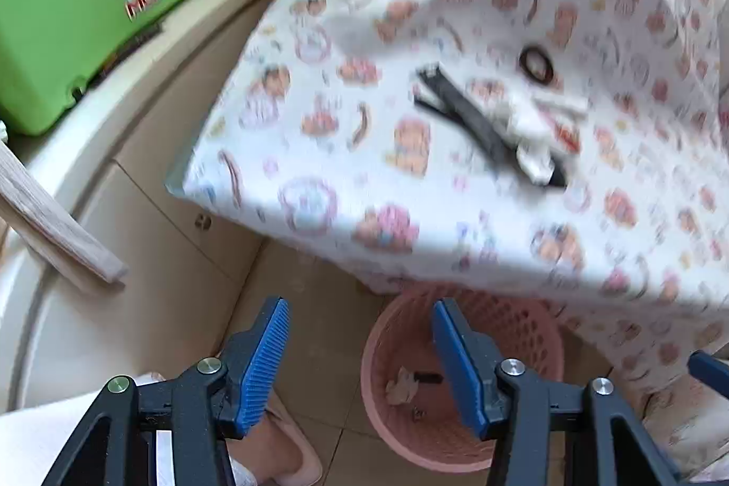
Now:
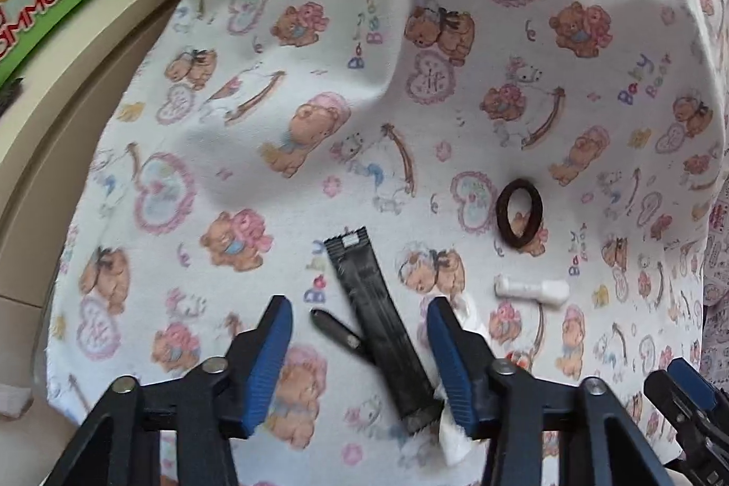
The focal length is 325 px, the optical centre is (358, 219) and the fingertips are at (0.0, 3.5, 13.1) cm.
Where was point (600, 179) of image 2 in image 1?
[586, 41]
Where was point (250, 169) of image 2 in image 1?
[366, 33]
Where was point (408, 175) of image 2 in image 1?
[458, 45]
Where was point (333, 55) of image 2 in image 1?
out of view
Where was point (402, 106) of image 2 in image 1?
[447, 8]
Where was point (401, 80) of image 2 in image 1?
out of view
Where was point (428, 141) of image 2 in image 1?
[466, 26]
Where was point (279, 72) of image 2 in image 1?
out of view
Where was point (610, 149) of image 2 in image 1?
[581, 15]
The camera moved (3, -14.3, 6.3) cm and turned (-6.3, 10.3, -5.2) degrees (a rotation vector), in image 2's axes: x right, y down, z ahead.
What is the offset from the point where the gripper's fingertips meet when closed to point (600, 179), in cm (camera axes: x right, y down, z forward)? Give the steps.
Same point in image 1: (586, 41)
Lens distortion: too large to triangulate
Depth ≈ 16.2 cm
Right of the camera ≈ 15.3 cm
Down from the camera ≈ -2.5 cm
Offset = (right, down, depth) − fingertips = (15.3, -2.5, 16.2) − (0.0, 3.5, 13.1) = (15.3, -6.0, 3.1) cm
Would closing now pinch that exact spot? no
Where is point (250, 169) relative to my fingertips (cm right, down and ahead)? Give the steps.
Same point in image 1: (366, 33)
Lens distortion: too large to triangulate
Depth ≈ 13.9 cm
Right of the camera ≈ -4.8 cm
Down from the camera ≈ -2.2 cm
Offset = (right, down, depth) − fingertips = (-4.8, -2.2, 13.9) − (0.0, 3.5, 13.1) = (-4.8, -5.7, 0.8) cm
Would closing now pinch that exact spot? no
